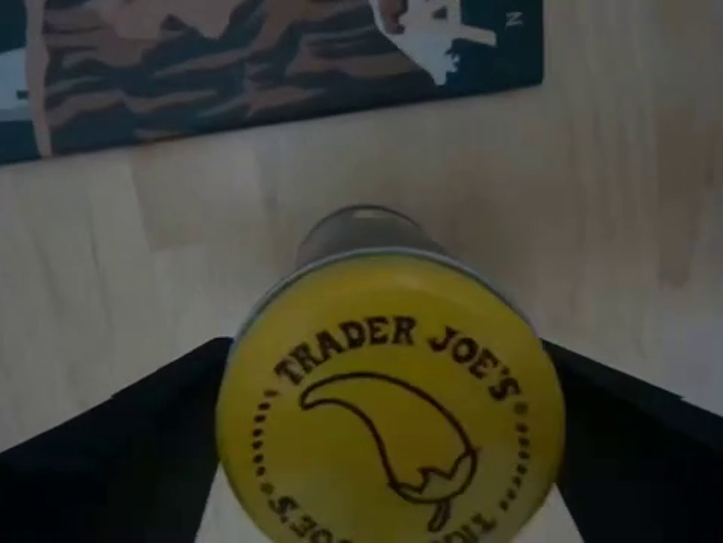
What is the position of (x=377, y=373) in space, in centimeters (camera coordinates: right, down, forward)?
(0.2, 1.4, 6.7)

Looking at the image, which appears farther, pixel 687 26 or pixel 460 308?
pixel 687 26

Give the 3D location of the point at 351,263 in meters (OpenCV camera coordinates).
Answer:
(-0.002, -0.001, 0.069)

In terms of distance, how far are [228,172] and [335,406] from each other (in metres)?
0.12

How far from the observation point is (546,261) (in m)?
0.17

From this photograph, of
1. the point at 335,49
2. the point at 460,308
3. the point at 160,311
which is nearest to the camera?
the point at 460,308

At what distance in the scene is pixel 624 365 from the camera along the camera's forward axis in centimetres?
17.8

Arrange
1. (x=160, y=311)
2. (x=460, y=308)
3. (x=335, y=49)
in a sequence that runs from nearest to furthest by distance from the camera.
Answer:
(x=460, y=308), (x=335, y=49), (x=160, y=311)

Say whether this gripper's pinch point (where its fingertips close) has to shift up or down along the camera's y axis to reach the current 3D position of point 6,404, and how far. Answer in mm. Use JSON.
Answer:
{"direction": "down", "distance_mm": 32}

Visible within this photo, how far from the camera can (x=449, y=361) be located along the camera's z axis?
0.219 ft

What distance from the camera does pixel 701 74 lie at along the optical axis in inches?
6.26

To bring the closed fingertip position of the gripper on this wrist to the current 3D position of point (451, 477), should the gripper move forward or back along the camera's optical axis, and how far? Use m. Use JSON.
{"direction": "back", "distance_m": 0.040}

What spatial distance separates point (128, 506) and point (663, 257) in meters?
0.17

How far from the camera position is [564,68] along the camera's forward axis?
15.7 cm

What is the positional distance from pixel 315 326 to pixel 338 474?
21 mm

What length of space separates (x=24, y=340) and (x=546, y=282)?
188 millimetres

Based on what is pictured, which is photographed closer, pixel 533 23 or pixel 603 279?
pixel 533 23

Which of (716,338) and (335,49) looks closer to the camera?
(335,49)

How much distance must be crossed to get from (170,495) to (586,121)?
0.516ft

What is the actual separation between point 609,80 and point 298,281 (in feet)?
0.45

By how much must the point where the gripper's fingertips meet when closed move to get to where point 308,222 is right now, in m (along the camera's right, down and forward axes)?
(-0.021, -0.035, 0.055)

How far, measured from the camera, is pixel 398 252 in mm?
70

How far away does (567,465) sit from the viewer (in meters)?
0.09

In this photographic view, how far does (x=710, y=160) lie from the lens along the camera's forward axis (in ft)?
0.54

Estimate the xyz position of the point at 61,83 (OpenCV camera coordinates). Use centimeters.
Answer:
(-9.6, -6.0, 14.9)

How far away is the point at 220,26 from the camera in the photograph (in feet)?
0.48

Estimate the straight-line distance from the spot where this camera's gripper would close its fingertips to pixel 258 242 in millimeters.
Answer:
74
